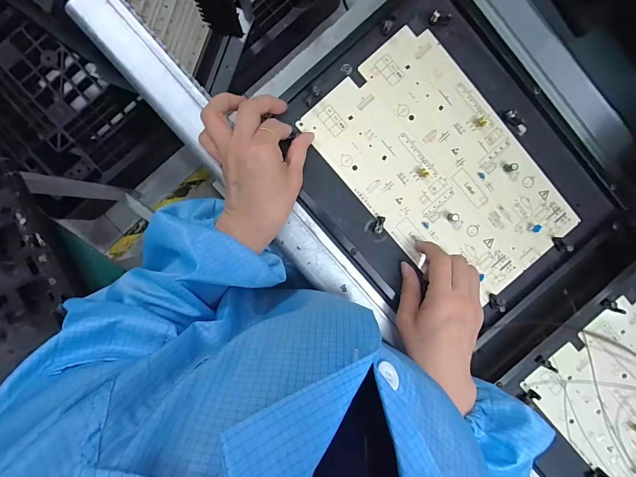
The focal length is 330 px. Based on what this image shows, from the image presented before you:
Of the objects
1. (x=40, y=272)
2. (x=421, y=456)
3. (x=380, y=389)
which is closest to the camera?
(x=421, y=456)

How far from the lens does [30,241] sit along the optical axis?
0.43 meters

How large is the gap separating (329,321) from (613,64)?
0.41 m

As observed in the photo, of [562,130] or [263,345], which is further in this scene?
[562,130]

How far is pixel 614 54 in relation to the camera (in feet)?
1.17

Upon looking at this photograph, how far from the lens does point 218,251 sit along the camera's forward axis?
0.965ft

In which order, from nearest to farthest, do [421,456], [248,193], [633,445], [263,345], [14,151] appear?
[421,456] → [263,345] → [248,193] → [633,445] → [14,151]

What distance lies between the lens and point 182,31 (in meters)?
0.74

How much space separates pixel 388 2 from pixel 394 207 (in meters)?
0.21

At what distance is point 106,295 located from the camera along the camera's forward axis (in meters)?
0.37

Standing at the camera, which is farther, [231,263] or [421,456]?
[231,263]

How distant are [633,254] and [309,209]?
0.37 m

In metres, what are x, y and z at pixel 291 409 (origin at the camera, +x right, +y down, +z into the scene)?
(-0.014, 0.095, 0.183)

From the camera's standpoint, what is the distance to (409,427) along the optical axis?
7.96 inches

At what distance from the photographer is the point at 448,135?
36.0 centimetres

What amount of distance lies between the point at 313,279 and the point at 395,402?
170 mm

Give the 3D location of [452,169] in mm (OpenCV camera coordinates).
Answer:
(147, -76, 364)

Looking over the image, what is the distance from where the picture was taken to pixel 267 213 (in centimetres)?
30.5

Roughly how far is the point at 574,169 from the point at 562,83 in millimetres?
95

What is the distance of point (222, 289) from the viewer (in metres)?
0.34

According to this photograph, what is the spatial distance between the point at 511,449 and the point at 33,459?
33.5cm

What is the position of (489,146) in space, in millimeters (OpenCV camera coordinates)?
(189, -101, 363)
